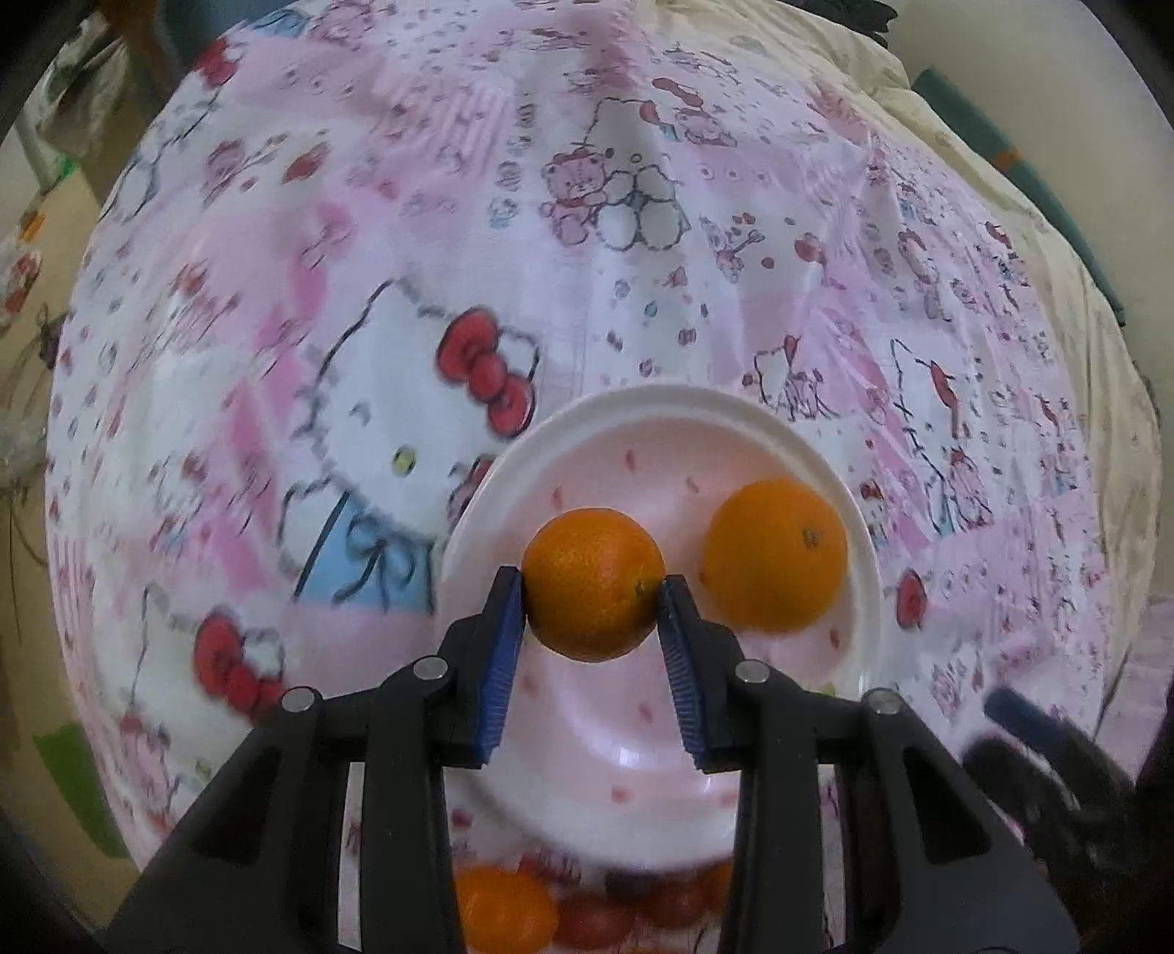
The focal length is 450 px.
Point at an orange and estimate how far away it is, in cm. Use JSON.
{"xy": [593, 568], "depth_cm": 11.2}
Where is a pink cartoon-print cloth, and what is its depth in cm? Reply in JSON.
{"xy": [389, 233], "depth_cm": 17.7}
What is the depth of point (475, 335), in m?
0.180
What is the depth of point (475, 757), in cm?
6.3
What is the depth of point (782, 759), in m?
0.053
